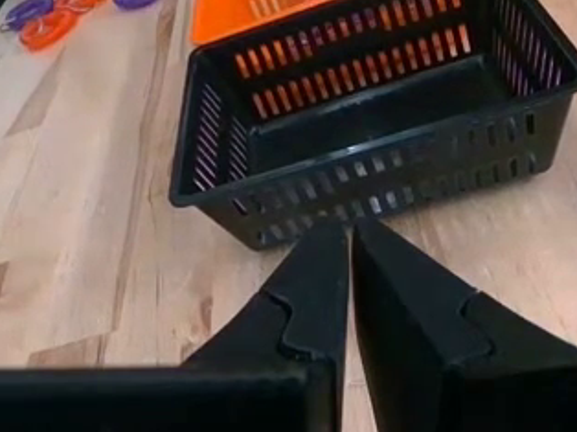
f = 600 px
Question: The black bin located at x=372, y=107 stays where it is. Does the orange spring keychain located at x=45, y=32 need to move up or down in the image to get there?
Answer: Down

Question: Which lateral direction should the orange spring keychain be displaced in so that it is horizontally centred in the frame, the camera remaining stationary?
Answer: Right

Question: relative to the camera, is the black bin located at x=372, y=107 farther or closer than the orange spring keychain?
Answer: Closer

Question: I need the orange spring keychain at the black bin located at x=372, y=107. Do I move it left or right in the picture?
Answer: Right

